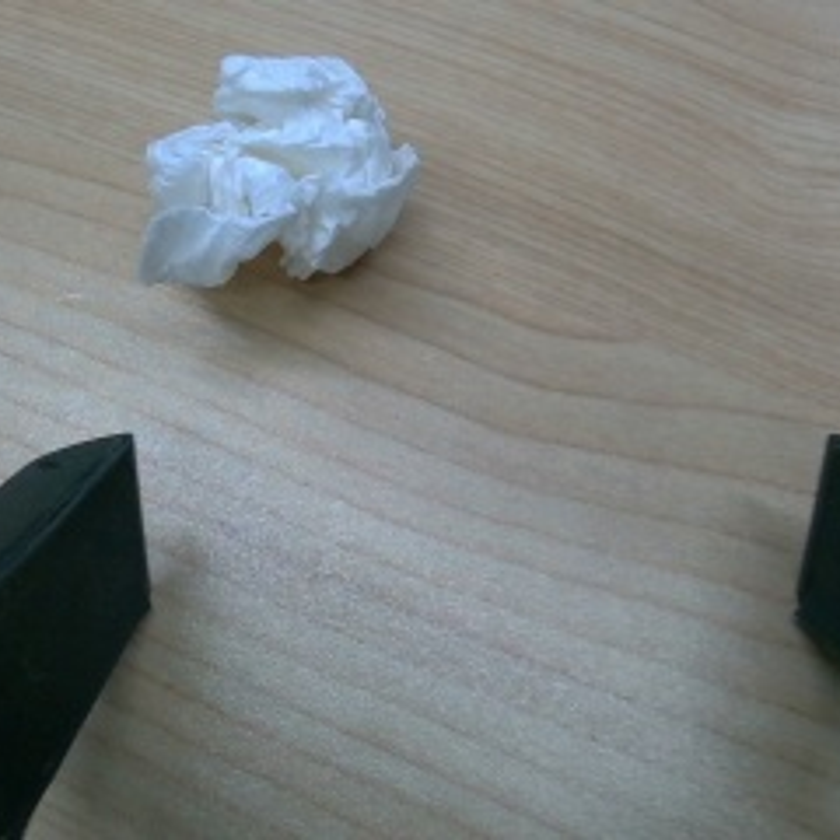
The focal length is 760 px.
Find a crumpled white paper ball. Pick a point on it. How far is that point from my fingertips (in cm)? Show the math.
Where the fingertips would meet: pixel (464, 463), depth ≈ 11.2 cm
Crumpled white paper ball: pixel (274, 166), depth ≈ 10.4 cm
Forward = object depth - fingertip depth = 10.4 - 11.2 = -0.8 cm
Right of the fingertips ≈ -2.7 cm
Down from the fingertips ≈ -4.1 cm
Distance = √(forward² + right² + down²) = √((-0.8)² + (-2.7)² + (-4.1)²) = 5.0 cm
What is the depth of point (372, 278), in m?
0.123
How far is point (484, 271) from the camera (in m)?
0.124
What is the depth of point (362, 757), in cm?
9.2
